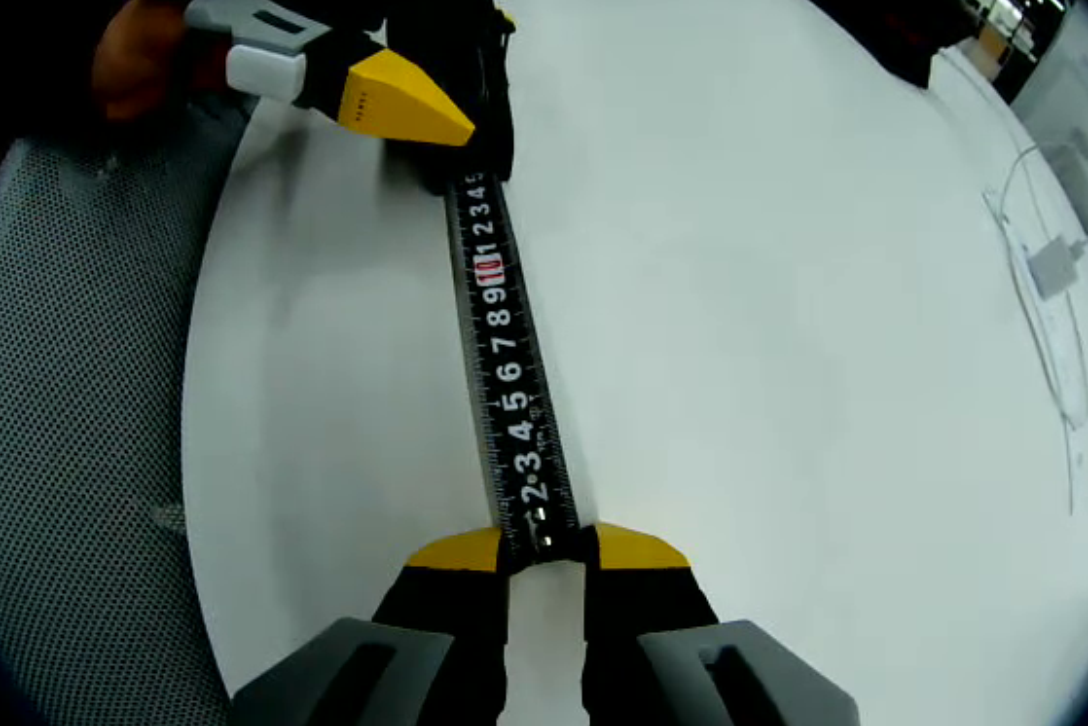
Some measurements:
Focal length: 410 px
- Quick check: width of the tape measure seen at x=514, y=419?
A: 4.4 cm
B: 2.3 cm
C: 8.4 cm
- B
